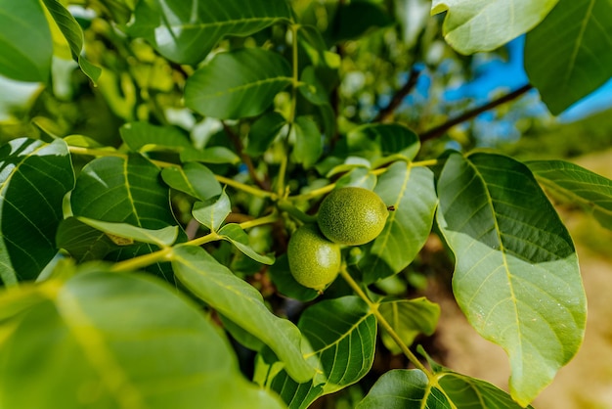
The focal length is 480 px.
The point at (30,244) appears at a camera distance of 0.225m.
The distance of the green leaf @ (512,265) from the thin twig @ (472,113) is about 0.194m.
The range from the camera to the point at (468,234) is 0.255m.
From the camera's viewpoint, the closer of the green walnut @ (352,215) and the thin twig @ (472,113) is the green walnut.
The direct distance between the leaf stem @ (384,322) and the point at (8,232) works out to 0.194m.
The distance between the lens and the green leaf @ (512,265) is 0.248m.
